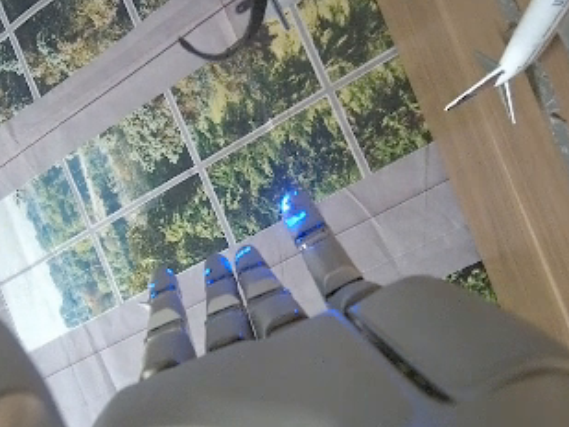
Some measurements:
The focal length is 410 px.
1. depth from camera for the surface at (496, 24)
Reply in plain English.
It's 313 millimetres away.
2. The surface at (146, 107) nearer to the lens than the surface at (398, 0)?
No.
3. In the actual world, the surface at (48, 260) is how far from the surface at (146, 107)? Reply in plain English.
I'd say 267 millimetres.
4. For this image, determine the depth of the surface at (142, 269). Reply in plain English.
I'd say 575 millimetres.
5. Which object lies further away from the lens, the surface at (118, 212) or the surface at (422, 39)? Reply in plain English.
The surface at (118, 212), by depth.
